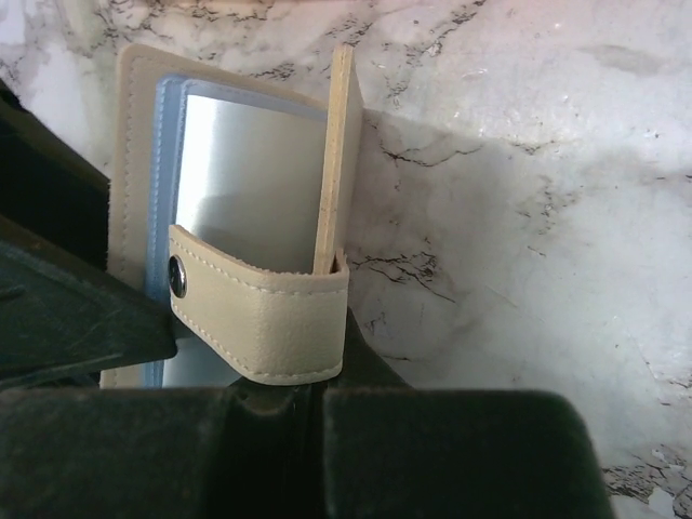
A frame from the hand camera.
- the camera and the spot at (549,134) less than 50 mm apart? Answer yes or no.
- no
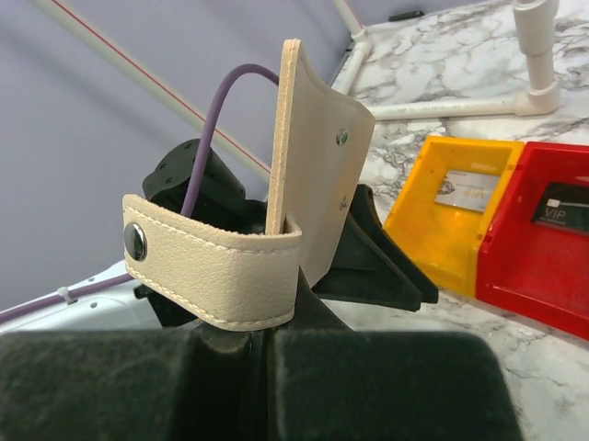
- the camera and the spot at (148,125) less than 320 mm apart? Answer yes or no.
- no
